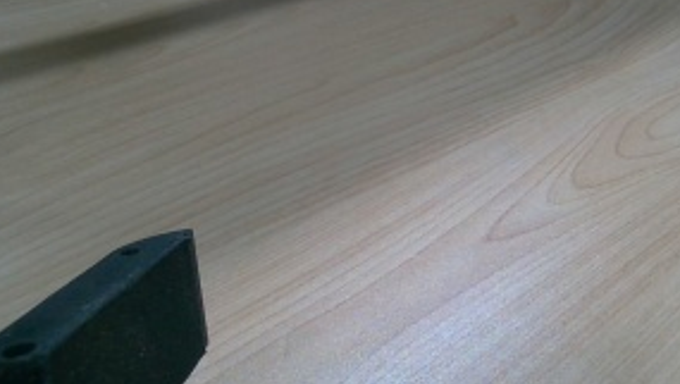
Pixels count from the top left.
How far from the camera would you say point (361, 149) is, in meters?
0.289
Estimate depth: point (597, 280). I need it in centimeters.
20.4
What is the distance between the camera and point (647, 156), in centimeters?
26.8
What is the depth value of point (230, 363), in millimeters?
189
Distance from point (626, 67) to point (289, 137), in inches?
9.3
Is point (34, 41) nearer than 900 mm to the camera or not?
yes
